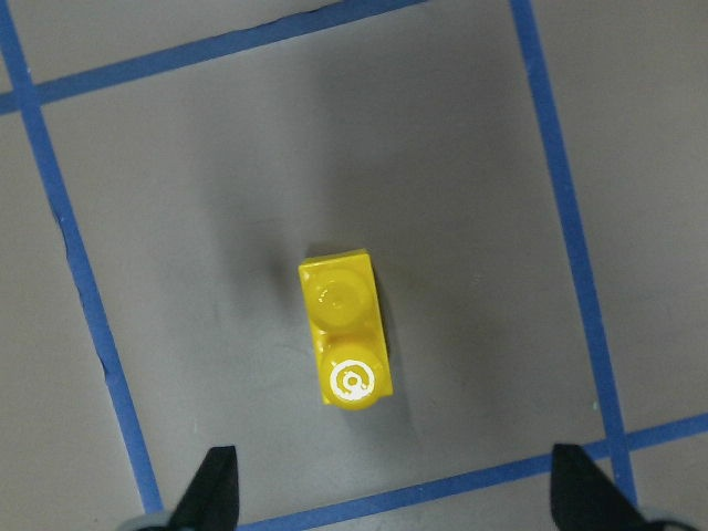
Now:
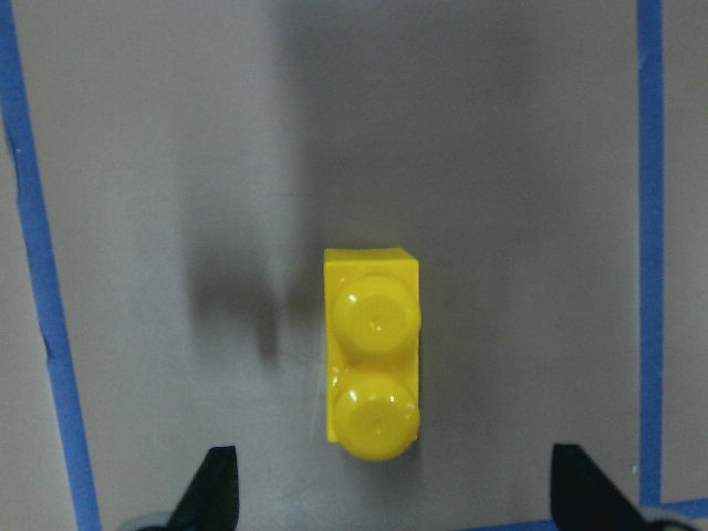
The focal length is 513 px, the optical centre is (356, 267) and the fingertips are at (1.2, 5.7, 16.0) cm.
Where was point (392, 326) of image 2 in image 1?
[349, 304]
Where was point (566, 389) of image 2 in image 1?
[522, 343]
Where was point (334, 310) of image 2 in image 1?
[307, 300]
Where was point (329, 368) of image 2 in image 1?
[316, 349]
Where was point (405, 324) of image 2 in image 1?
[359, 300]
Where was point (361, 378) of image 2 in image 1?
[337, 350]
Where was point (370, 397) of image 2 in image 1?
[344, 362]
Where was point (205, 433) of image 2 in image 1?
[233, 418]
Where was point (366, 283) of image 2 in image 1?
[327, 275]
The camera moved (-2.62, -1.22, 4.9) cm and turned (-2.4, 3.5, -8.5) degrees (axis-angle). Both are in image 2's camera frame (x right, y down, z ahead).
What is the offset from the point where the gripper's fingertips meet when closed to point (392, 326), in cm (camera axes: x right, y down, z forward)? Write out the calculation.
In image 1: (349, 304)
Lens distortion: small
Without the rotation = (349, 304) rotated by (2.4, -3.5, 8.5) degrees = (314, 279)
Shift in x = 314 − 392 = -78 px
Pixels from centre = 314 − 356 = -42 px
Depth = (focal length × move right − pixels from centre × move ahead) ÷ shift = (513 × (-2.62) − (-42) × 4.9) ÷ (-78) = (-1344.06 − (-205.8)) ÷ (-78) = -1138.26 ÷ (-78) = 14.6 cm
Right of the camera = (x − centre x) × depth ÷ focal length = (392 − 356) × 14.6 ÷ 513 = 1.0 cm
Down from the camera = (y − centre y) × depth ÷ focal length = (326 − 267) × 14.6 ÷ 513 = 1.7 cm
Offset = (right, down, depth) − fingertips = (1.0, 1.7, 14.6) − (1.2, 5.7, 16.0) = (-0.2, -4.0, -1.4) cm
Is that point where the fingertips would close? no
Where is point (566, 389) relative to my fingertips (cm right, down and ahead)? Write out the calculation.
In image 1: (522, 343)
Lens distortion: small
Without the rotation = (522, 343) rotated by (2.4, -3.5, 8.5) degrees = (476, 341)
Shift in x = 476 − 566 = -90 px
Pixels from centre = 476 − 356 = 120 px
Depth = (focal length × move right − pixels from centre × move ahead) ÷ shift = (513 × (-2.62) − 120 × 4.9) ÷ (-90) = (-1344.06 − 588) ÷ (-90) = -1932.06 ÷ (-90) = 21.5 cm
Right of the camera = (x − centre x) × depth ÷ focal length = (566 − 356) × 21.5 ÷ 513 = 8.8 cm
Down from the camera = (y − centre y) × depth ÷ focal length = (389 − 267) × 21.5 ÷ 513 = 5.1 cm
Offset = (right, down, depth) − fingertips = (8.8, 5.1, 21.5) − (1.2, 5.7, 16.0) = (7.6, -0.6, 5.5) cm
Is that point where the fingertips would close? no
